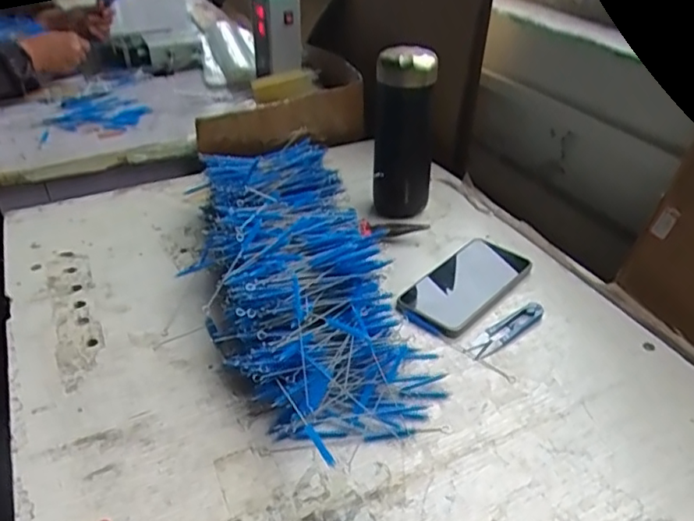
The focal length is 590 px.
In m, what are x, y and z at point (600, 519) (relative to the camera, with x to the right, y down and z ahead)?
(0.184, 0.188, 0.427)

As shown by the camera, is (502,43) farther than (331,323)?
Yes

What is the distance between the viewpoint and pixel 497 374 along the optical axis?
1.793 ft

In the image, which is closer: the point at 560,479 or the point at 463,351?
the point at 560,479

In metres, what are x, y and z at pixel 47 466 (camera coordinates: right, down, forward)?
(-0.236, 0.162, 0.462)

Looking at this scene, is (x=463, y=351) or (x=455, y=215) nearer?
(x=463, y=351)

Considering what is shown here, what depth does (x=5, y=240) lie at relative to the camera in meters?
0.746

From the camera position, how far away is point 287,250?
59.4cm

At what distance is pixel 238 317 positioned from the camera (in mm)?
530

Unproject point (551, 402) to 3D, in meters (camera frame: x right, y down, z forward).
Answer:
(0.181, 0.125, 0.519)

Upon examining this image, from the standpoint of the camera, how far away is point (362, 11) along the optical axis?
116.5cm

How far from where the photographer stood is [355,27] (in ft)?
3.906

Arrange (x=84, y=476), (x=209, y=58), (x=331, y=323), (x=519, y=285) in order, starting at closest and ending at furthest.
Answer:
(x=84, y=476), (x=331, y=323), (x=519, y=285), (x=209, y=58)

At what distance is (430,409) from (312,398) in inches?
4.13

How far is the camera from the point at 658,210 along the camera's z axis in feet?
2.119

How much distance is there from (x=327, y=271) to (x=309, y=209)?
0.406 feet

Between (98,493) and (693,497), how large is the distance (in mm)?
447

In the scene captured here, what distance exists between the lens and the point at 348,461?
463 millimetres

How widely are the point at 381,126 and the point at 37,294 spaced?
450mm

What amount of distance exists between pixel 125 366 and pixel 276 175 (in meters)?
0.292

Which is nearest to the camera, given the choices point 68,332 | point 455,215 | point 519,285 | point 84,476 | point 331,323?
point 84,476

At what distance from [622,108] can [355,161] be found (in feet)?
1.492

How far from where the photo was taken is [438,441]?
0.480m
